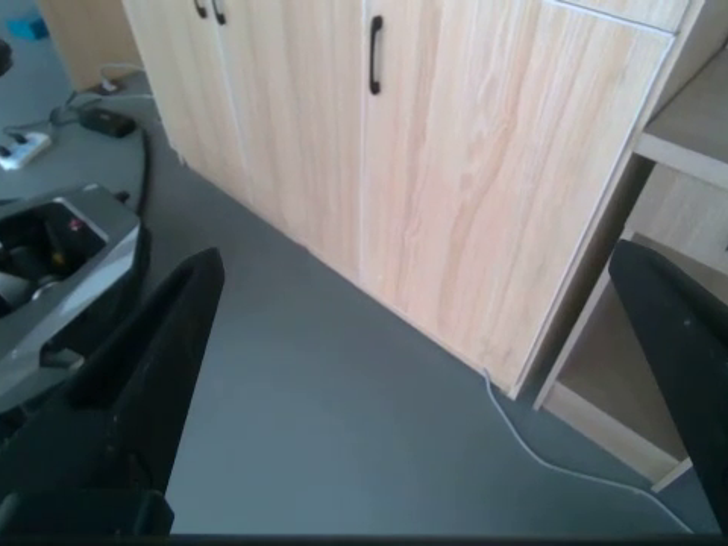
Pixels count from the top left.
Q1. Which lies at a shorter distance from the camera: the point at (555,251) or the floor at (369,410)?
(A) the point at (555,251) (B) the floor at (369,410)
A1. A

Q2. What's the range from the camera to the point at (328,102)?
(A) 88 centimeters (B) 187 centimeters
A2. A

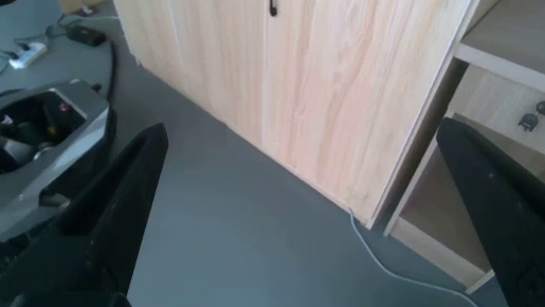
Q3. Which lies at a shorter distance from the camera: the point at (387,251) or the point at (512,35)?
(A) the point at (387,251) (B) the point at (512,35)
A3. B

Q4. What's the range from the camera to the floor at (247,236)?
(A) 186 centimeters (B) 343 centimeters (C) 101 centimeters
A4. C

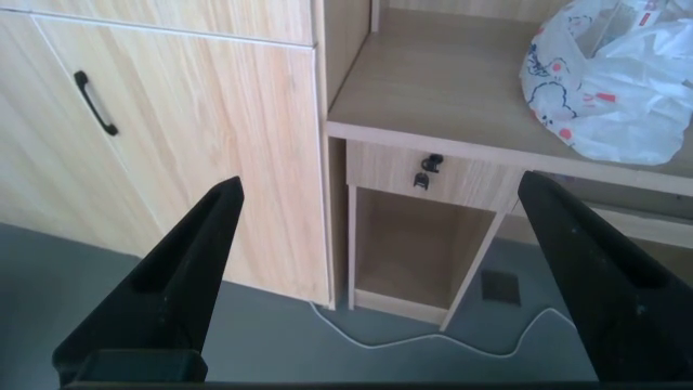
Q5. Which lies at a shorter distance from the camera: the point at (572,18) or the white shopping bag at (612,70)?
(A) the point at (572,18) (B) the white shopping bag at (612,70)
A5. B

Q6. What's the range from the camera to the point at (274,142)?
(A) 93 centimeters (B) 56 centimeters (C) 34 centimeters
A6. B

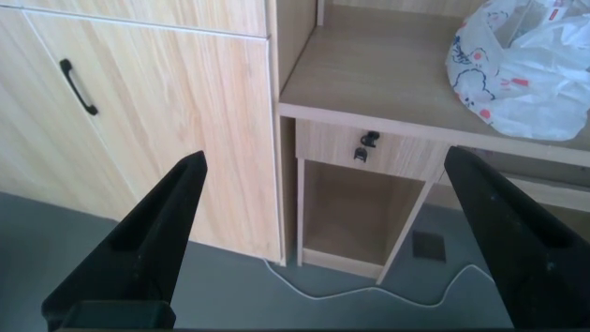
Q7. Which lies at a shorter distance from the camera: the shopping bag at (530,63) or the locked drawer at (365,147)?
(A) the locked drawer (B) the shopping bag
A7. B

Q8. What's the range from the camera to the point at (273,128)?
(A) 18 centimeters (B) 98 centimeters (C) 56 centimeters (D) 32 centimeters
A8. C

